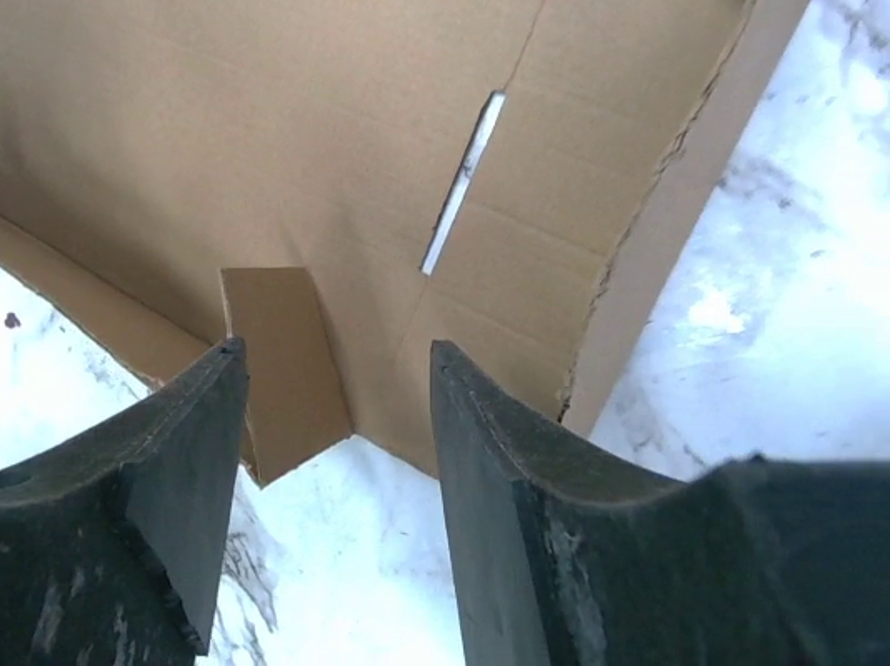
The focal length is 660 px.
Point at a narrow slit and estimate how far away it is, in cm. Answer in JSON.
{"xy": [487, 117], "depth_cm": 19.8}
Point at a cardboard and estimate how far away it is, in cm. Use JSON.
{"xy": [192, 74], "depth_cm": 23.9}
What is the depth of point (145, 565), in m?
0.081
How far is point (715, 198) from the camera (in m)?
0.176
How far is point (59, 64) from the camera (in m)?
0.263
